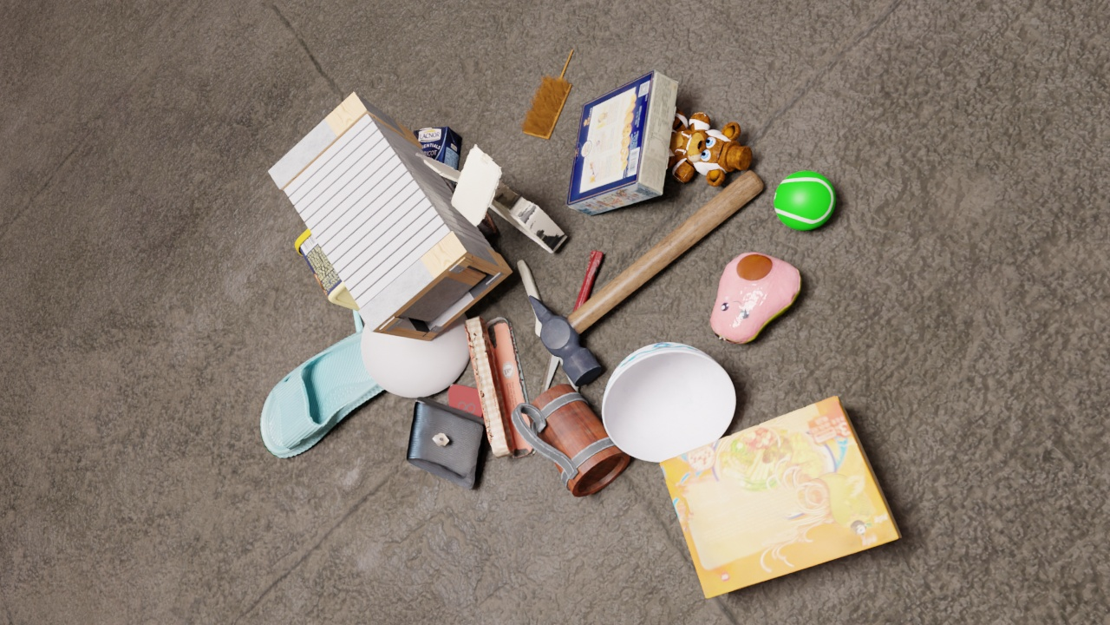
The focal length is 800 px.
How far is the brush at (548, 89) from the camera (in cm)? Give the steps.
Edge pixels: (572, 49), (535, 137)
Actual size across the line of sight: about 13.0 cm
Apparent size = sqrt((572 - 535)^2 + (137 - 49)^2) = 95 px
Depth = focal length * actual size / apparent size = 800 * 13.0 / 95 = 109.5 cm
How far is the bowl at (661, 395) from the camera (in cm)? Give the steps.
Edge pixels: (601, 402), (736, 402)
Actual size across the line of sight: about 14.9 cm
Apparent size = 736 - 601 = 135 px
Depth = focal length * actual size / apparent size = 800 * 14.9 / 135 = 88.3 cm
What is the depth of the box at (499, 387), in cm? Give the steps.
Edge pixels: (486, 322), (516, 457)
Actual size across the line of sight: about 17.4 cm
Apparent size = sqrt((516 - 486)^2 + (457 - 322)^2) = 138 px
Depth = focal length * actual size / apparent size = 800 * 17.4 / 138 = 100.9 cm
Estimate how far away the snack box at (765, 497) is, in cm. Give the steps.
Edge pixels: (682, 534), (871, 467)
Actual size across the line of sight: about 20.5 cm
Apparent size = sqrt((871 - 682)^2 + (534 - 467)^2) = 201 px
Depth = focal length * actual size / apparent size = 800 * 20.5 / 201 = 81.6 cm
